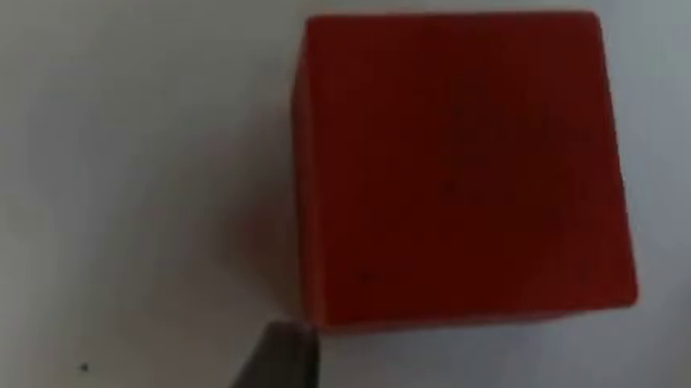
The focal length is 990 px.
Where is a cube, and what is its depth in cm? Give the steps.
Pixel: (459, 182)
Edges: (455, 14), (471, 321)
Apparent size = √((471 − 455)² + (321 − 14)²) = 307 px
Actual size ≈ 4.8 cm
Depth = focal length × actual size ÷ apparent size = 990 × 4.8 ÷ 307 = 15.5 cm
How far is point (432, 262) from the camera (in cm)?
14.4
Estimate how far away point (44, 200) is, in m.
0.192
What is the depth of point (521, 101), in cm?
15.3
